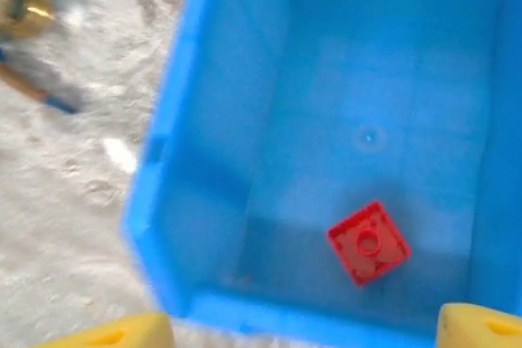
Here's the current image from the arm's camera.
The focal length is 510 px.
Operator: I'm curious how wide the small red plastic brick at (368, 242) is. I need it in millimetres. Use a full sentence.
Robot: To grasp the small red plastic brick at (368, 242), the gripper must open about 32mm.
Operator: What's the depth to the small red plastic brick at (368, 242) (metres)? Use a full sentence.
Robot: From the viewpoint of this photo, the small red plastic brick at (368, 242) is 0.262m away.
